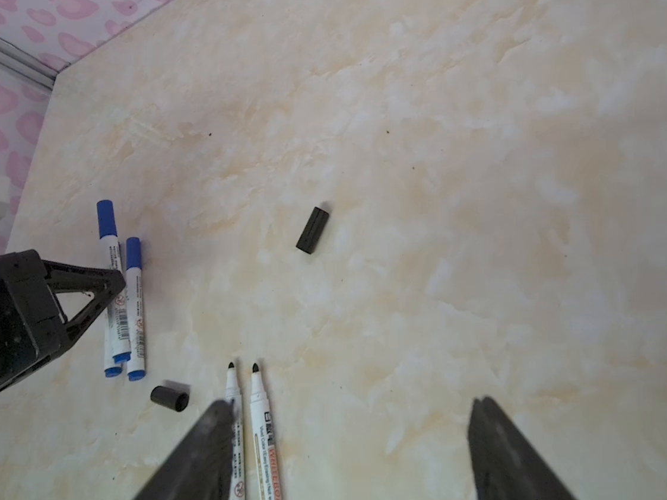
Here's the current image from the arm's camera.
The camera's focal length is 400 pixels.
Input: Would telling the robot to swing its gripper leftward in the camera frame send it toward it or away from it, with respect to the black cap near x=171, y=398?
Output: toward it
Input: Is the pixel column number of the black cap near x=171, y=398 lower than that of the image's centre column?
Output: yes
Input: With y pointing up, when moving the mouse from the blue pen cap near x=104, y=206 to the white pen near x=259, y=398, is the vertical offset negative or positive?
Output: negative
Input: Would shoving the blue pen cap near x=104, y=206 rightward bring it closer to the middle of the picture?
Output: yes
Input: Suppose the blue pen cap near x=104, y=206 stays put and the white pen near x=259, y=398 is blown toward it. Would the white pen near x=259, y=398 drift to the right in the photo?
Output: no
